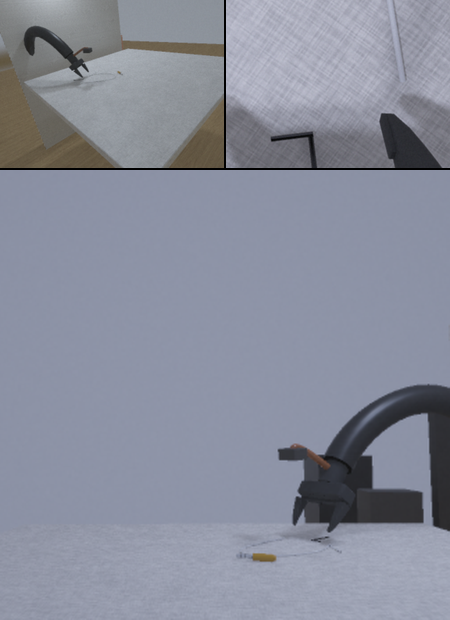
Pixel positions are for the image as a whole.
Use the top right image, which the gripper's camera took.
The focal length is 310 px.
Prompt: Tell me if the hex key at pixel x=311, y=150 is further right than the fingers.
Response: Yep

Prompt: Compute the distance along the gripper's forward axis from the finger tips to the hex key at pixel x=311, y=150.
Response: 0.3 inches from the fingertips.

